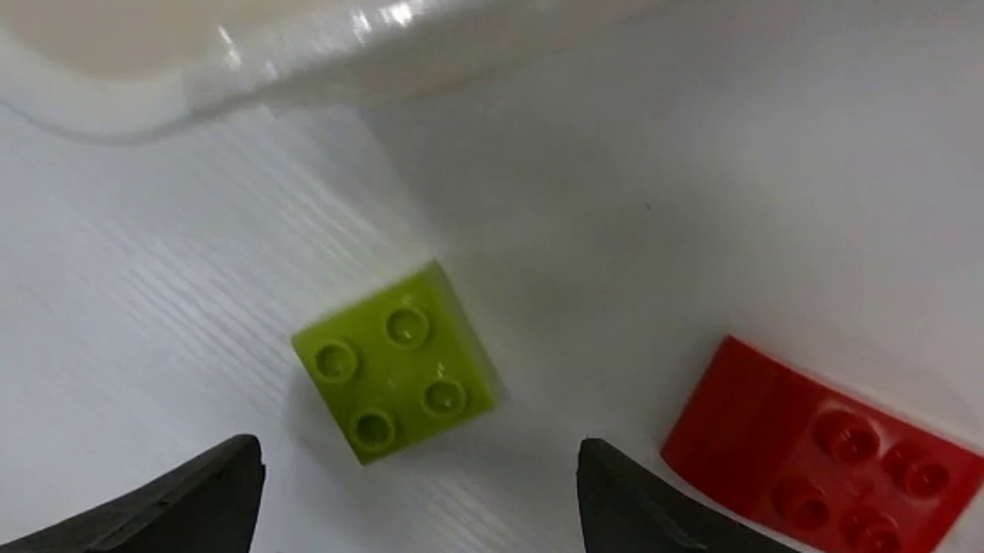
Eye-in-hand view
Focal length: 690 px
> Would the loose lime green brick seen at 397,360 make it through a 1cm-wide passage?
No.
> Between the loose lime green brick seen at 397,360 and the red brick seen at 824,480, what's the distance?
Approx. 9.0cm.
